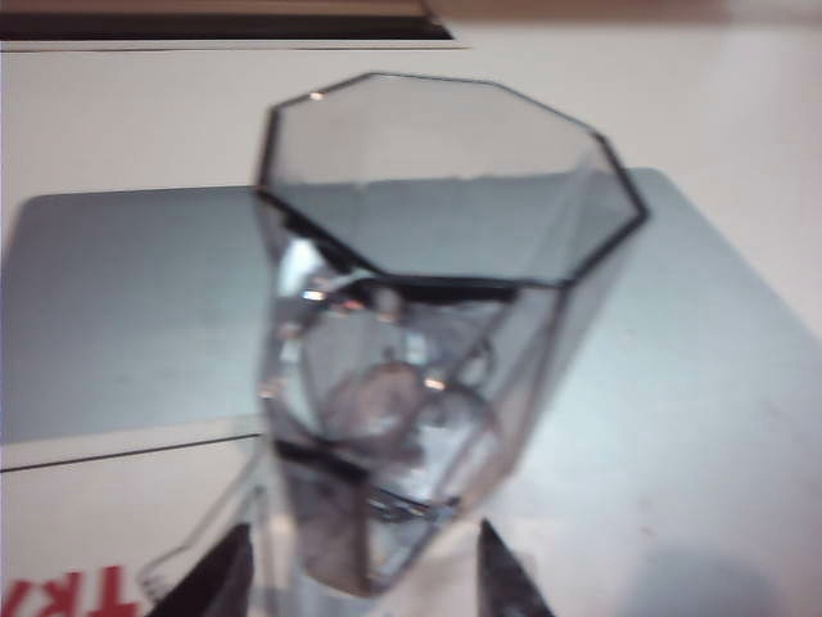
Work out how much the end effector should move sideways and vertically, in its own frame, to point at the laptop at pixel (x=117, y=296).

left 10.7 cm and down 2.4 cm

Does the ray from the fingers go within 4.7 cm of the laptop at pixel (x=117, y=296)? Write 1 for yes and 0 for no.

0

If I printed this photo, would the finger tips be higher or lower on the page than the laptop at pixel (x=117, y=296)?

lower

